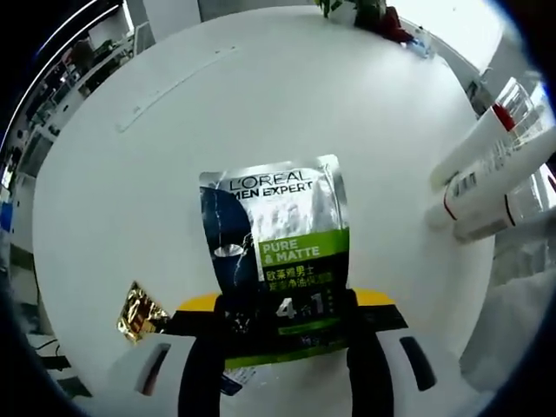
(1) Compare the depth of point (295, 83) and point (160, 265); which is closer to the camera?
Solution: point (160, 265)
(2) distance from point (393, 189) to point (238, 229) in inches? No need to be exact.
Solution: roughly 6 in
(3) dist point (361, 242) to point (160, 265) in inches? No need to be exact.
Solution: roughly 7 in
(4) Estimate depth: point (393, 189). Answer in inches. No need to be exact.
Solution: roughly 6 in
(5) Of point (244, 86) and point (361, 242), which has the smaller depth?
Solution: point (361, 242)
(6) Tell me the distance from the viewpoint to point (238, 229). Answer in inches. No need to be exact.
Solution: roughly 5 in
(7) What's the range from the camera to point (287, 215) in inches? No need to be exact.
Solution: roughly 6 in
(8) Using depth, how far is point (244, 86) from point (295, 83) in inches? No need to be exact.
Solution: roughly 3 in
